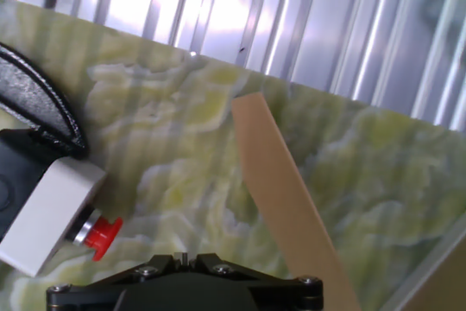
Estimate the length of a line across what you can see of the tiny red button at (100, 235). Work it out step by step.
Physical span ≈ 1.7 cm
Opposite edges: (90, 229), (111, 242)
Span in the image = √((111 - 90)² + (242 - 229)²) = 25 px
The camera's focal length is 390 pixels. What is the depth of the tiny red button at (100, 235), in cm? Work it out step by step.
Distance from the camera = focal length · physical span / span in the image = 390 · 1.7 / 25 = 26.5 cm
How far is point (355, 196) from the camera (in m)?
0.341
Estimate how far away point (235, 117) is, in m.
0.320
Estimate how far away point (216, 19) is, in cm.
32.0
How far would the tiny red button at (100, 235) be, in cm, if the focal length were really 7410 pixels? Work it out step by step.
Distance from the camera = focal length · physical span / span in the image = 7410 · 1.7 / 25 = 503.9 cm
